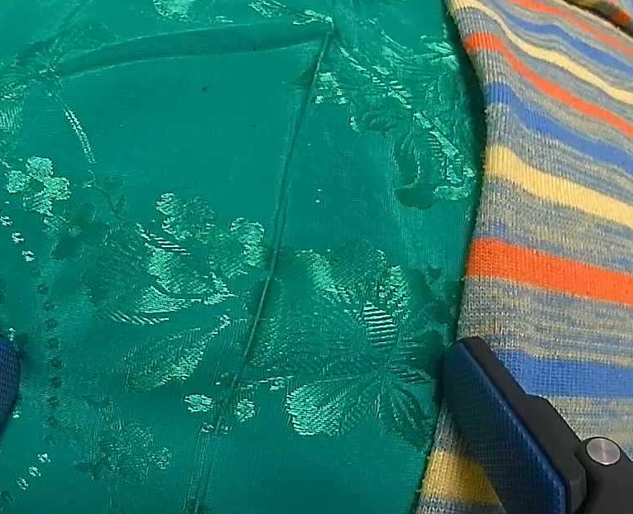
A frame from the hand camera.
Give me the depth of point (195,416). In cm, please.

About 9.3 centimeters.

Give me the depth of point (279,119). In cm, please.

About 13.0 centimeters.

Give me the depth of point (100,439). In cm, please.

About 8.7 centimeters.

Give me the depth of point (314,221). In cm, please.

About 11.9 centimeters.

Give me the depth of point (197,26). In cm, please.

About 13.9 centimeters.

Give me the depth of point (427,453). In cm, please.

About 10.3 centimeters.

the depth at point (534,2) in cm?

I'd say 22.2 centimeters.

